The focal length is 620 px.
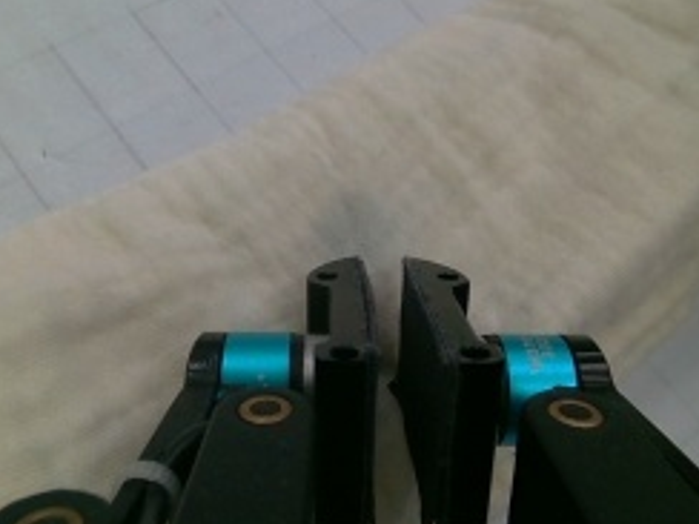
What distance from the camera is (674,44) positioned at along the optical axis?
15.9 centimetres

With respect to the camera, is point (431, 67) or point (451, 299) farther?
point (431, 67)

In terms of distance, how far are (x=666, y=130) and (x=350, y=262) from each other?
85 millimetres

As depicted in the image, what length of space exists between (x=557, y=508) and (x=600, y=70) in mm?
118

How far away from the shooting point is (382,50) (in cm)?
14.9

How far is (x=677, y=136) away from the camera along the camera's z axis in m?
0.140

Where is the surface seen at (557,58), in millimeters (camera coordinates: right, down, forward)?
(48, -47, 148)

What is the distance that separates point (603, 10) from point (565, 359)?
117mm

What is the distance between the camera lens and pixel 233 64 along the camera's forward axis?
13.8 centimetres

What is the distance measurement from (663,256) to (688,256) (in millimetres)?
20

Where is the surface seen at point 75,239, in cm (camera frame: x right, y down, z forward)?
(-5.1, -0.4, 11.3)

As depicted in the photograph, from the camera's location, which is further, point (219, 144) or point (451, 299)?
point (219, 144)

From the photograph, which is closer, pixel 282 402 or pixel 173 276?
pixel 282 402

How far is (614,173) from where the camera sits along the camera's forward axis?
130 mm

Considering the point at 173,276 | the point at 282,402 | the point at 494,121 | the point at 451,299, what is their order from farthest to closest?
the point at 494,121 → the point at 173,276 → the point at 451,299 → the point at 282,402

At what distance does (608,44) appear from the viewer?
0.506 feet

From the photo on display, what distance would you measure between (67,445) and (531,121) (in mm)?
109

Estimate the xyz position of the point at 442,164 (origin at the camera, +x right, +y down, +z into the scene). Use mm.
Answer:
(18, -19, 125)

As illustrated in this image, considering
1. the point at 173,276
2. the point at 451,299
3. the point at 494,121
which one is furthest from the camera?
the point at 494,121

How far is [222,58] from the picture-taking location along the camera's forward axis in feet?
0.454

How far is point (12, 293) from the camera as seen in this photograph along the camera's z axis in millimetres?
100

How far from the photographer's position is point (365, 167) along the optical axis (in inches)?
4.87

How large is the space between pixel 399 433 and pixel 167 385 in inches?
1.42
